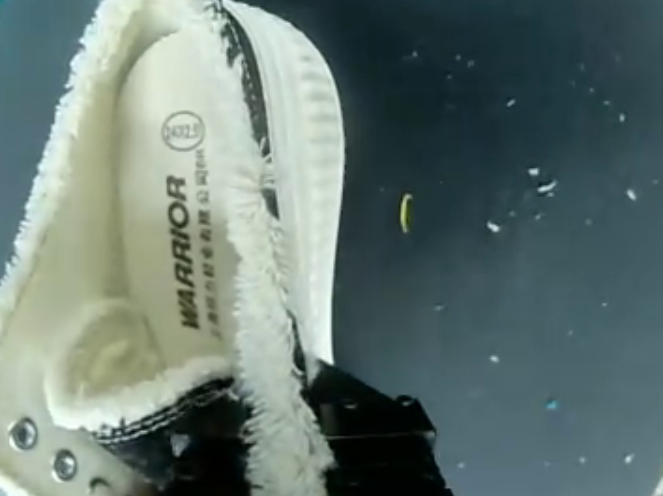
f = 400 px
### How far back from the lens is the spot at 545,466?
Roughly 13.8 cm

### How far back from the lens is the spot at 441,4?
Roughly 12.1 cm

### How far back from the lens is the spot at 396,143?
Roughly 13.3 cm

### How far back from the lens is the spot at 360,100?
Roughly 13.3 cm

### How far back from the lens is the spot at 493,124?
Roughly 12.5 cm

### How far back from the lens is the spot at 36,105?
Roughly 16.4 cm

